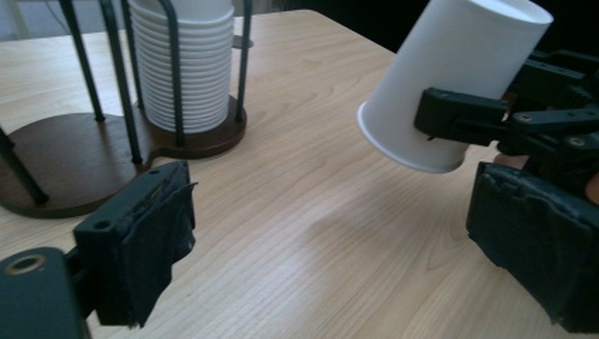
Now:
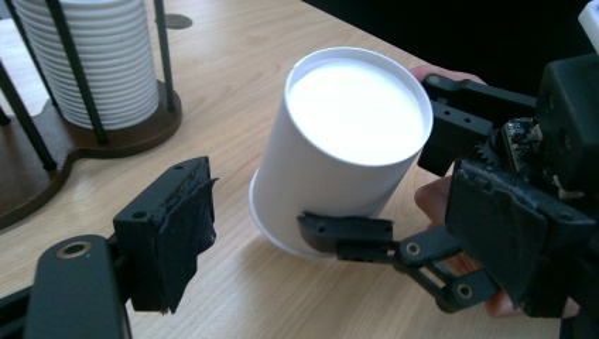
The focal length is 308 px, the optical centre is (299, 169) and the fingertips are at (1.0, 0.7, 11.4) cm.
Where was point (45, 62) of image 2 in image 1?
[146, 70]
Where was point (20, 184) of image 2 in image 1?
[112, 175]
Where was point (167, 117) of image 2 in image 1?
[234, 127]
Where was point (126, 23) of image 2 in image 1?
[219, 41]
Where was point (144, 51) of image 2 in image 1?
[227, 66]
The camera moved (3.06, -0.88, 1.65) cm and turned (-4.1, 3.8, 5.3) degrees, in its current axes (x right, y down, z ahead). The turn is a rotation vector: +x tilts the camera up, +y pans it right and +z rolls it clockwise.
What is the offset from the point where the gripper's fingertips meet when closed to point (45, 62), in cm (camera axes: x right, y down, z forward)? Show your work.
Same point in image 1: (146, 70)
Lens distortion: small
Without the rotation = (146, 70) rotated by (4.1, -3.8, -5.3) degrees = (105, 57)
Parallax in x = 105 − 45 = 60 px
Pixels from centre = 105 − 299 = -194 px
Depth = (focal length × move right − pixels from centre × move ahead) / parallax = (308 × 3.06 − (-194) × 1.65) / 60 = (942.48 − (-320.1)) / 60 = 1262.58 / 60 = 21.0 cm
Right of the camera ≈ -17.5 cm
Down from the camera ≈ -7.4 cm
Offset = (right, down, depth) − fingertips = (-17.5, -7.4, 21.0) − (1.0, 0.7, 11.4) = (-18.5, -8.1, 9.6) cm
Between the fingers? no
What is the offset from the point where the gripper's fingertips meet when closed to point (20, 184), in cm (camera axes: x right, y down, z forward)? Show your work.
Same point in image 1: (112, 175)
Lens distortion: small
Without the rotation = (112, 175) rotated by (4.1, -3.8, -5.3) degrees = (83, 172)
Parallax in x = 83 − 20 = 63 px
Pixels from centre = 83 − 299 = -216 px
Depth = (focal length × move right − pixels from centre × move ahead) / parallax = (308 × 3.06 − (-216) × 1.65) / 63 = (942.48 − (-356.4)) / 63 = 1298.88 / 63 = 20.6 cm
Right of the camera ≈ -18.9 cm
Down from the camera ≈ 1.0 cm
Offset = (right, down, depth) − fingertips = (-18.9, 1.0, 20.6) − (1.0, 0.7, 11.4) = (-19.9, 0.3, 9.2) cm
Between the fingers? no
